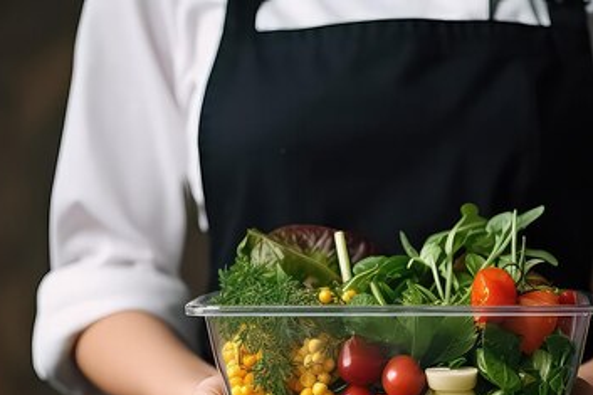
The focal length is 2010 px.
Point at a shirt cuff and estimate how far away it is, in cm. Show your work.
Position in the image: (91, 306)
Opposite edges: (34, 347), (177, 278)
Span in the image = sqrt((177 - 34)^2 + (347 - 278)^2) = 159 px
Real span: about 10.5 cm
Distance from the camera = focal length * real span / span in the image = 2010 * 10.5 / 159 = 132.7 cm
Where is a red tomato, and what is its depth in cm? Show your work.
Position in the image: (533, 323)
Opposite edges: (523, 352), (545, 291)
Span in the image = sqrt((545 - 523)^2 + (352 - 291)^2) = 65 px
Real span: about 3.3 cm
Distance from the camera = focal length * real span / span in the image = 2010 * 3.3 / 65 = 102.0 cm
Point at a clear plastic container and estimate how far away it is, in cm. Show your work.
Position in the image: (398, 382)
Opposite edges: (227, 382), (573, 379)
Span in the image = sqrt((573 - 227)^2 + (382 - 379)^2) = 346 px
Real span: about 17.9 cm
Distance from the camera = focal length * real span / span in the image = 2010 * 17.9 / 346 = 104.0 cm
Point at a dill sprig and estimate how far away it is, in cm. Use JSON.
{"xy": [264, 328], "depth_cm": 103.8}
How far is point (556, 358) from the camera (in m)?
1.054
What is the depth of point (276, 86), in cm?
131.2
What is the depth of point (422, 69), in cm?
131.3
